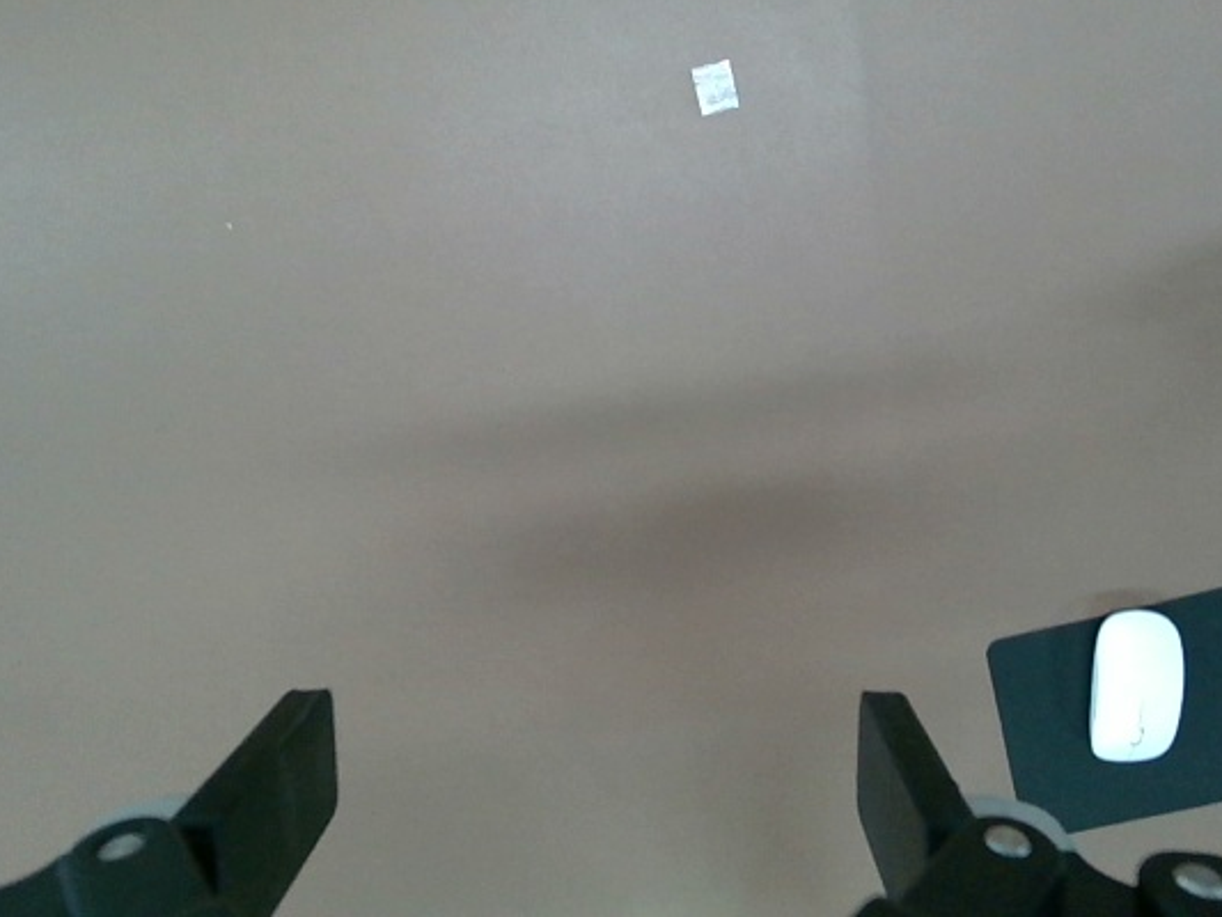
- the mouse width (real): 62 millimetres.
- the mouse distance to camera: 604 millimetres.
